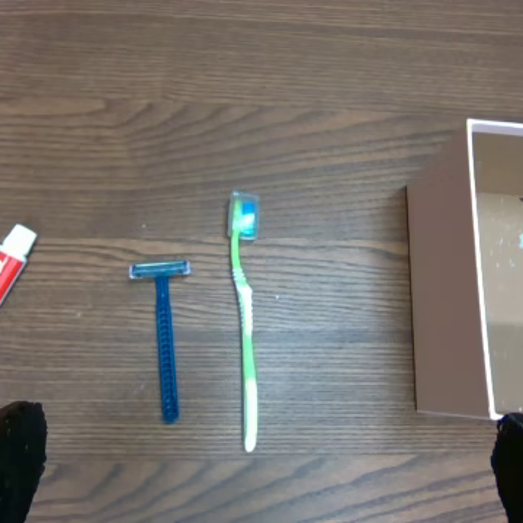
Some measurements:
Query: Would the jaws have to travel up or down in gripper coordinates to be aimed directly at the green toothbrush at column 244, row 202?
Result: down
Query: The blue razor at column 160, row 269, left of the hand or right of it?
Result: left
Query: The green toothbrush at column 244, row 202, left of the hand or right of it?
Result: left
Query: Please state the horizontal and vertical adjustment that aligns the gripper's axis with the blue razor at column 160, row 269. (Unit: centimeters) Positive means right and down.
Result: (-7.7, 8.3)
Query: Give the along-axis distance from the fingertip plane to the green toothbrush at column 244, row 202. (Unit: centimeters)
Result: 28.1
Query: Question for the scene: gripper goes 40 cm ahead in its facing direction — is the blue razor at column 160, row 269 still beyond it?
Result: nope
